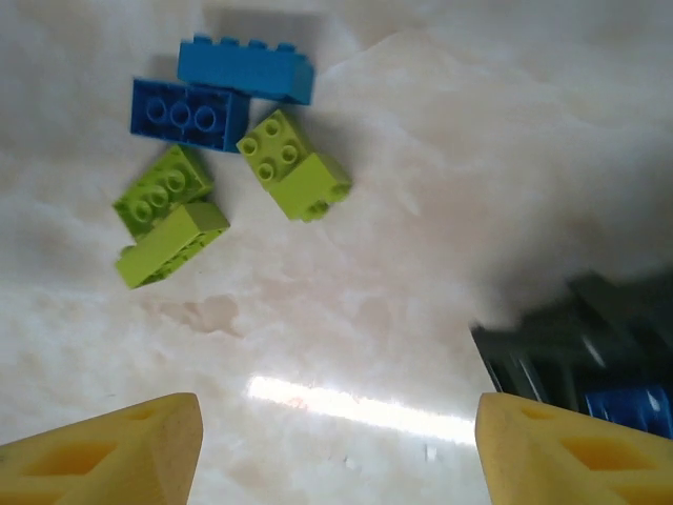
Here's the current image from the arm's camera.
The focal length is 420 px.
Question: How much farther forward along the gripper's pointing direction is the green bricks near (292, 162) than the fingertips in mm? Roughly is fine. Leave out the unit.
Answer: 144

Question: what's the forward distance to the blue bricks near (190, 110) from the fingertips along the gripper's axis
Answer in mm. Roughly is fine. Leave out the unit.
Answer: 170

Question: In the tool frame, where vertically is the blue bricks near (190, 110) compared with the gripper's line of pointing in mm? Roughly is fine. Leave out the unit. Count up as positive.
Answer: +46

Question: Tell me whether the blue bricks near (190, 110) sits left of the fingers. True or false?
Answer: True

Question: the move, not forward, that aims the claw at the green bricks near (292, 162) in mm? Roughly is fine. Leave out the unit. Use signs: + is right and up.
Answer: [-23, +24]

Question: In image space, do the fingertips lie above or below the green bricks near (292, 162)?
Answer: Below

